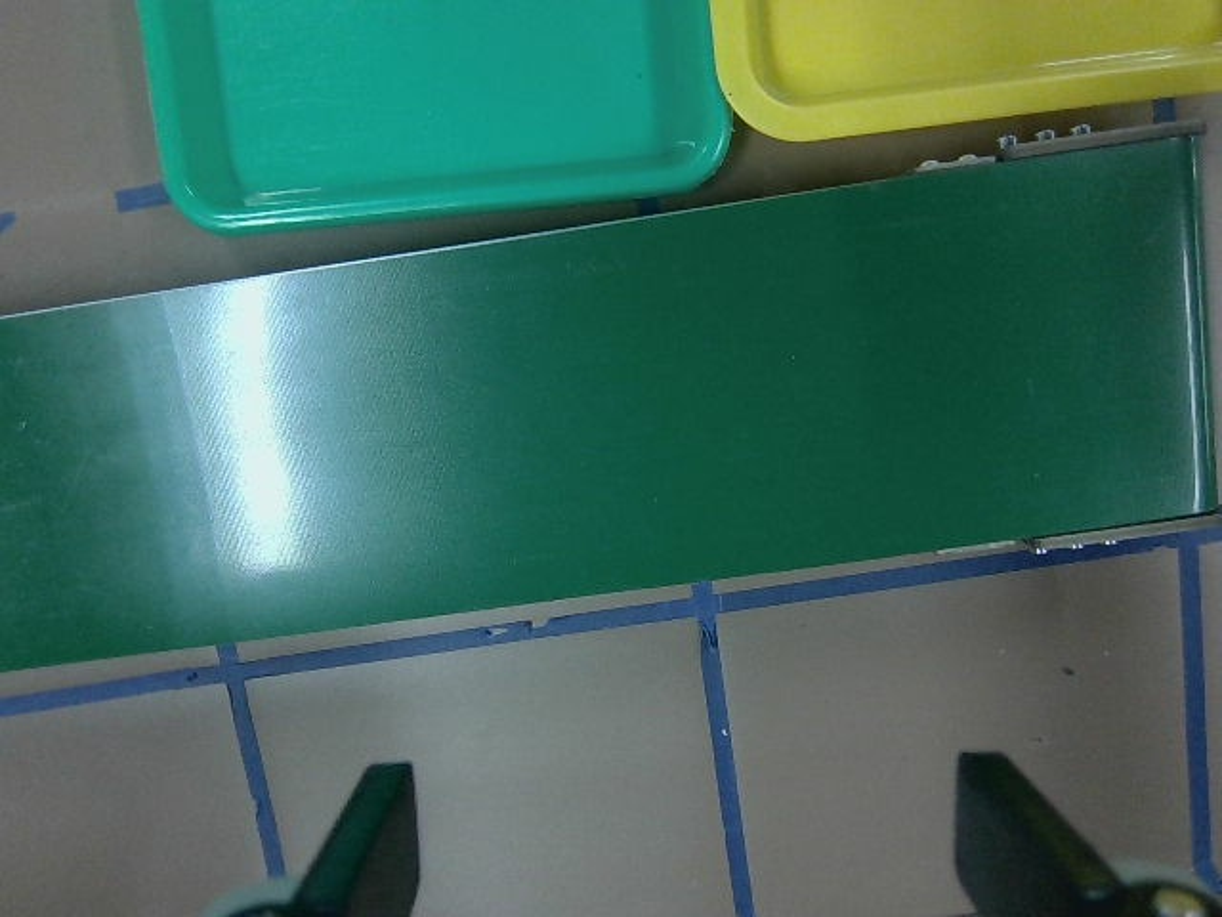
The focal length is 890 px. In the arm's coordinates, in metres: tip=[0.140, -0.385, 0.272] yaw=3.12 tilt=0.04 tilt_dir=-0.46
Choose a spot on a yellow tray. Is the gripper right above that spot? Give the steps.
Yellow tray: at (808, 67)
Going straight down, the gripper lands at: (662, 549)
Offset right in the image ≈ 0.069 m
Offset up in the image ≈ 0.210 m
Image right, in the arm's axes = (cos(yaw), sin(yaw)) = (cos(3.12), sin(3.12)) = (-1.000, 0.022)
Image up, in the arm's axes = (-sin(yaw), cos(yaw)) = (-0.022, -1.000)
Move = offset right × image right + offset up × image up = 0.069 × (-1.000, 0.022) + 0.210 × (-0.022, -1.000) = (-0.074, -0.208) m
Target = tip + move = (0.140, -0.385) + (-0.074, -0.208) = (0.066, -0.593) m
Length of the move = √((-0.074)² + (-0.208)²) = 0.221 m
Lined up (within 0.02 m)? 0.221 ≥ 0.02, so no
